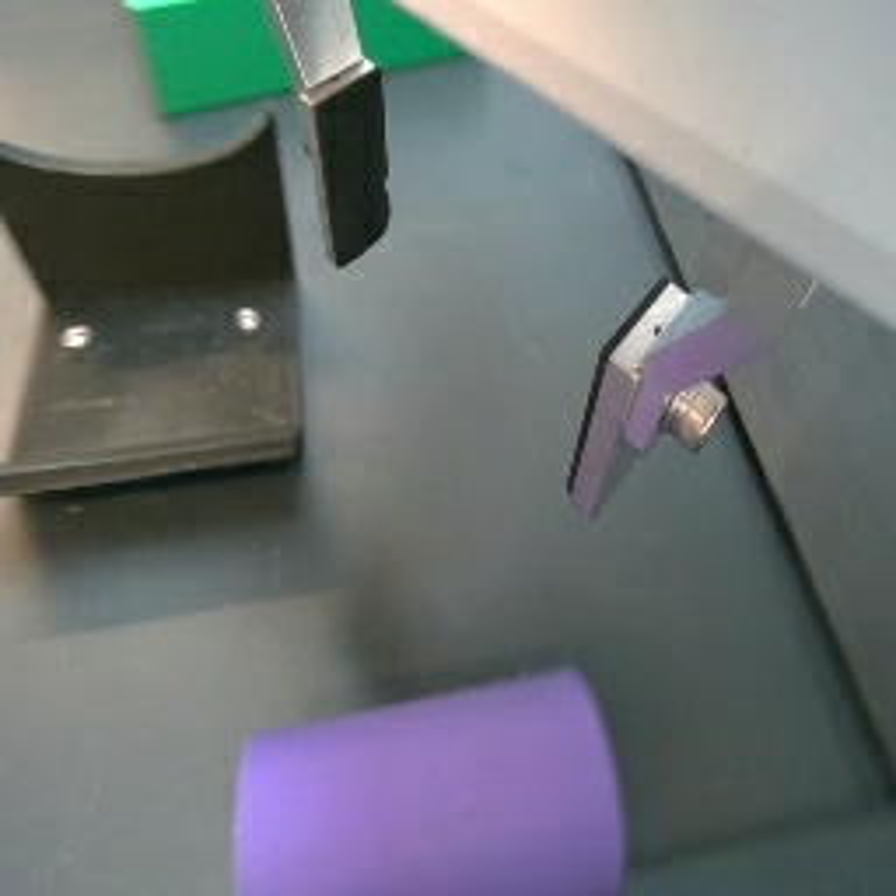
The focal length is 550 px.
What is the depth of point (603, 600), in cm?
22.2
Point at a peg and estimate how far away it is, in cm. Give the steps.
Position in the image: (428, 799)
Edges: (239, 782), (617, 782)
Apparent span = 617 − 239 = 378 px
Real span ≈ 10.0 cm
Depth = focal length × real span ÷ apparent span = 550 × 10.0 ÷ 378 = 14.6 cm
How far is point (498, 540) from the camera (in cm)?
23.0
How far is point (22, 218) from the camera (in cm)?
23.0
